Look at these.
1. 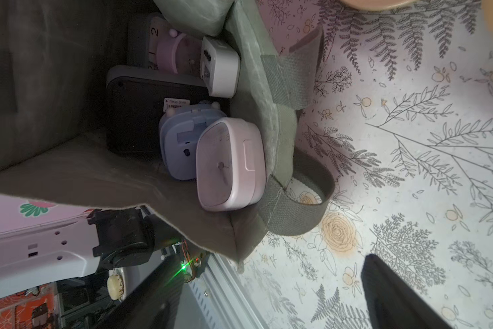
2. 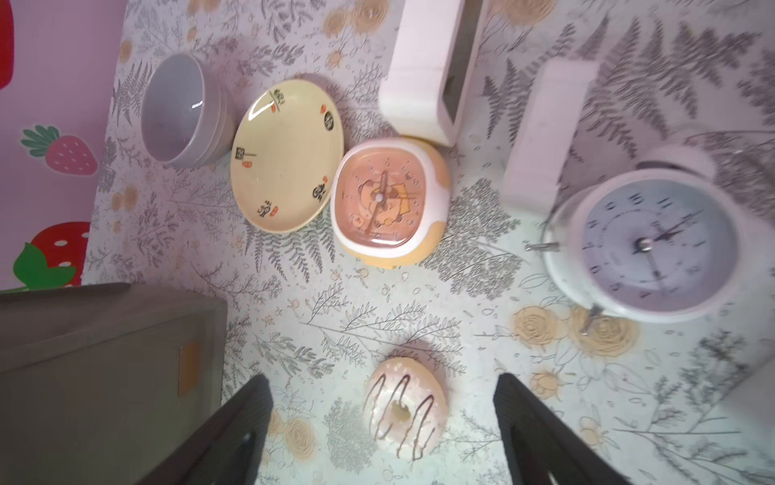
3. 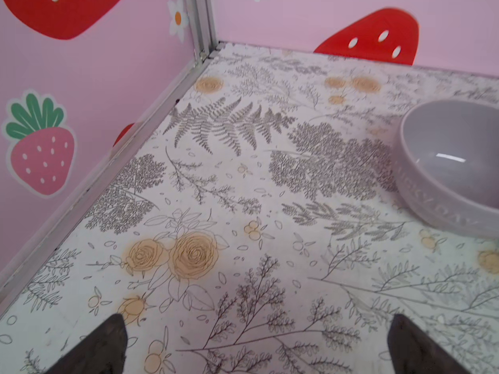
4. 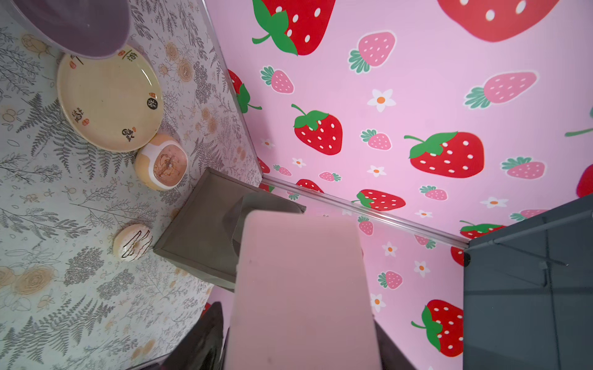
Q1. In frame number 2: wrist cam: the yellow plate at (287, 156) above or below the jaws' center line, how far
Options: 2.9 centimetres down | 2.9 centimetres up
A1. 2.9 centimetres up

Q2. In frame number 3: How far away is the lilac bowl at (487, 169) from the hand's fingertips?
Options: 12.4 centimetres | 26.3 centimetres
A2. 26.3 centimetres

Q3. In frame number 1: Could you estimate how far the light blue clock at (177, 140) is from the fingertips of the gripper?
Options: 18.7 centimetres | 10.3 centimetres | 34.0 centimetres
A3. 18.7 centimetres

